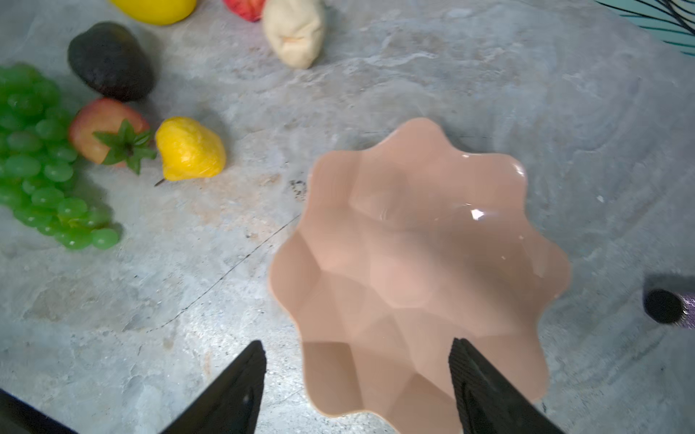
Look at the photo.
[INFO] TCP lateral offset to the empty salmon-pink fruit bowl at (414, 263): Right by 0.064 m
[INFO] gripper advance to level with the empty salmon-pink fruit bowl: 0.152 m
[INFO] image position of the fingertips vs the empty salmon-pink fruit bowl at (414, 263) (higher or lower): Lower
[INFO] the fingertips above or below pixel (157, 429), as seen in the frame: Above
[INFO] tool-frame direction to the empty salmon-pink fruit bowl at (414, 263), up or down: Down
